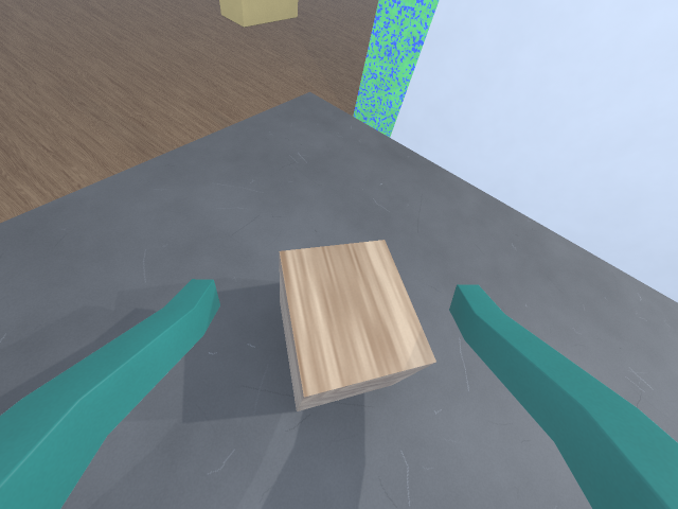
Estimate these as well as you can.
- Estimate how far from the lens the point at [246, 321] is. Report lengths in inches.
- Close to 5.6 in.
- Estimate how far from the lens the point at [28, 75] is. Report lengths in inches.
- Close to 46.1 in.
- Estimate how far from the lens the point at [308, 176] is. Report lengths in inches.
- Close to 8.4 in.
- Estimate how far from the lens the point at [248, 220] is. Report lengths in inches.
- Close to 7.0 in.
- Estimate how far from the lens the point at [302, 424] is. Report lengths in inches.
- Close to 4.7 in.
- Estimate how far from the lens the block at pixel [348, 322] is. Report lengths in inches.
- Close to 3.9 in.
